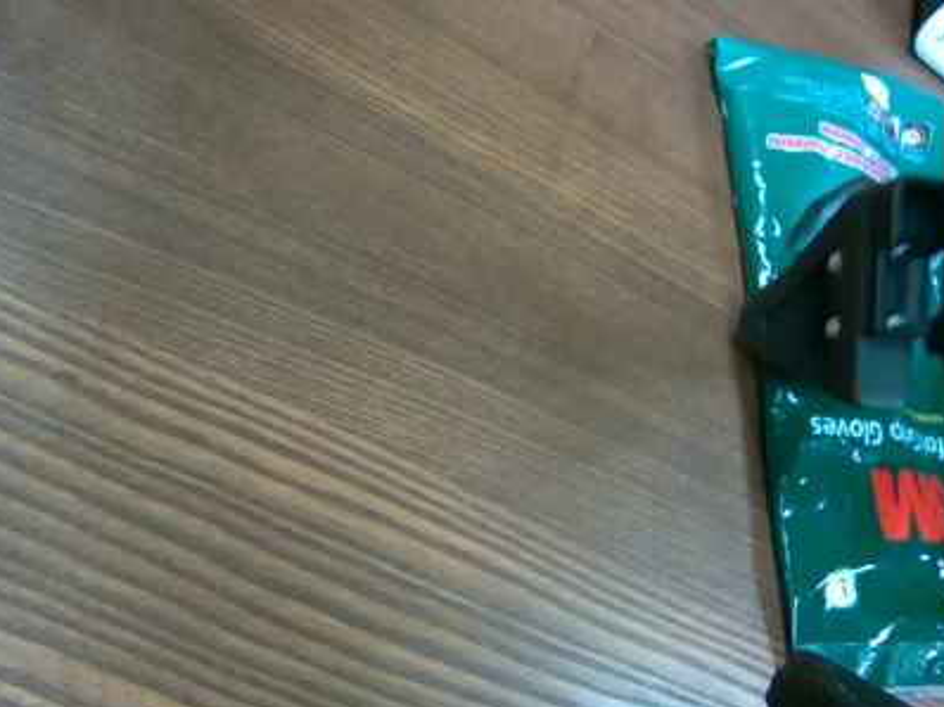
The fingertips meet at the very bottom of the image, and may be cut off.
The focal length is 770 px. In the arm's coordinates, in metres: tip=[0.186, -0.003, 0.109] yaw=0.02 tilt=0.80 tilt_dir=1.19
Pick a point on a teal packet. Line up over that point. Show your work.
Teal packet: pixel (907, 591)
Going straight down, the gripper lands at: (190, 664)
Offset right in the image ~ 0.283 m
Offset up in the image ~ 0.026 m
Image right, in the arm's axes = (cos(yaw), sin(yaw)) = (cos(0.02), sin(0.02)) = (1.000, 0.020)
Image up, in the arm's axes = (-sin(yaw), cos(yaw)) = (-0.020, 1.000)
Move = offset right * image right + offset up * image up = 0.283 * (1.000, 0.020) + 0.026 * (-0.020, 1.000) = (0.282, 0.032) m
New position = tip + move = (0.186, -0.003) + (0.282, 0.032) = (0.468, 0.029) m
Length of the move = sqrt(0.282**2 + 0.032**2) = 0.284 m
Lined up before moving (within 0.02 m)? 0.284 >= 0.02, so no
